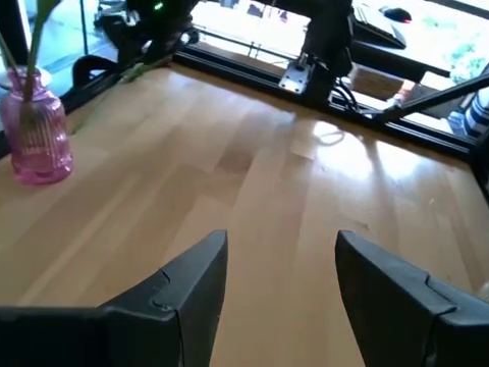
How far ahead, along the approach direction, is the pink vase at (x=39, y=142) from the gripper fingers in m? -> around 0.257 metres
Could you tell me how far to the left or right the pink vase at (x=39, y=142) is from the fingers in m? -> left by 0.237 metres
